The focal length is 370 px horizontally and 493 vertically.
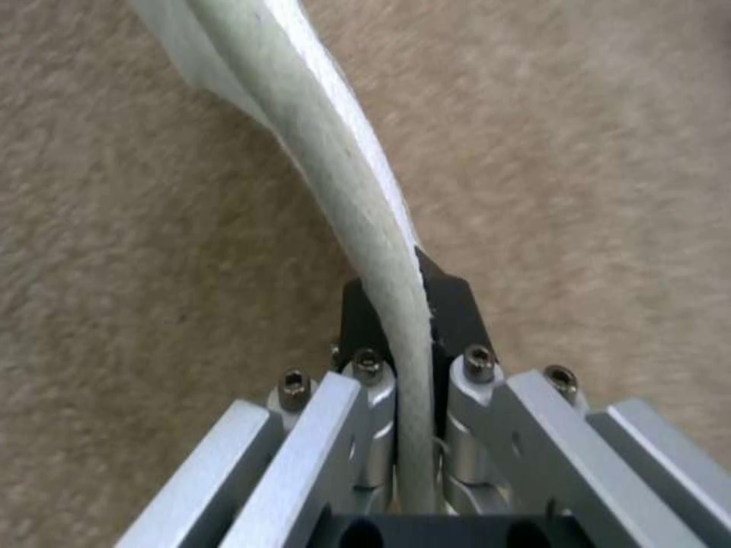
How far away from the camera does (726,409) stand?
0.464ft

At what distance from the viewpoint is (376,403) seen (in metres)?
0.090

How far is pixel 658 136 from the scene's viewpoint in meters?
0.179

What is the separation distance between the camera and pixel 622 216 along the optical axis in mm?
176

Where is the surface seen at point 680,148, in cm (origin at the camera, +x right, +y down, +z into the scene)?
(15.6, -4.6, 17.9)

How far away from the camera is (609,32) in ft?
0.631

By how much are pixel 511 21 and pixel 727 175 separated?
12.0 centimetres

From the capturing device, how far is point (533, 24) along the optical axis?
0.594 ft

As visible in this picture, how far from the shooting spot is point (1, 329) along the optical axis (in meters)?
0.114

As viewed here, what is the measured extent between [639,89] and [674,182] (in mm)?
39

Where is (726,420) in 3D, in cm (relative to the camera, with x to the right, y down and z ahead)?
(13.9, 4.3, 14.0)

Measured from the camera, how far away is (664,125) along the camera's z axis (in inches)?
7.11

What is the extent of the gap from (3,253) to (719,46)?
0.348 metres

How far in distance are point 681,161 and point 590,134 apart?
0.044 m
